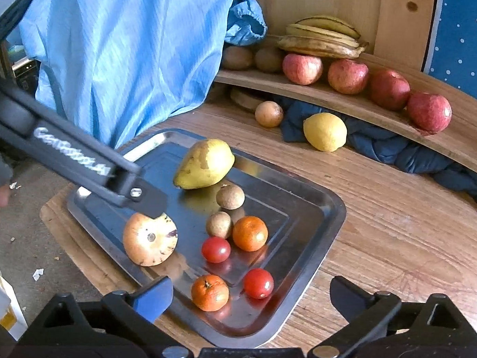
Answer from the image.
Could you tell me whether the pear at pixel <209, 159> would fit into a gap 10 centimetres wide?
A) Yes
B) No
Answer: A
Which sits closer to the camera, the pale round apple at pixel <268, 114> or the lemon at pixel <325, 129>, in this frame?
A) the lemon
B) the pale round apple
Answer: A
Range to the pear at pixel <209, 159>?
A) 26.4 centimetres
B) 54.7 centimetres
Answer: A
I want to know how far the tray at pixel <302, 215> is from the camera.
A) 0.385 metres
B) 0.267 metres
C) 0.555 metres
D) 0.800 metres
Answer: B
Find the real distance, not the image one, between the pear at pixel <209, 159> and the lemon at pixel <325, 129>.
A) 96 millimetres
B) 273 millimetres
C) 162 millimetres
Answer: C
